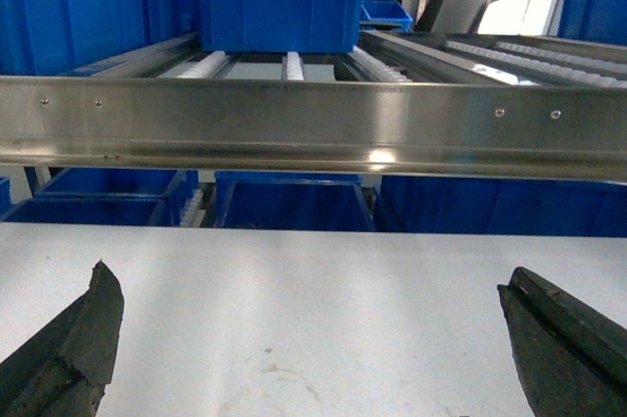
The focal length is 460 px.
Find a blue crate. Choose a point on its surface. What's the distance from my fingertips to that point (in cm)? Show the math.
Where the fingertips would meet: pixel (313, 291), depth: about 10.0 cm
Blue crate: pixel (255, 8), depth: about 88.7 cm
Ahead = object depth - fingertip depth = 88.7 - 10.0 = 78.7 cm
Right of the fingertips: about -4.3 cm
Down from the fingertips: about -37.4 cm
Straight-line distance = sqrt(ahead^2 + right^2 + down^2) = sqrt(78.7^2 + (-4.3)^2 + (-37.4)^2) = 87.2 cm
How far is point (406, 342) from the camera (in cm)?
40.9
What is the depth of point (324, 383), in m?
0.371
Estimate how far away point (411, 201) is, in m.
0.883
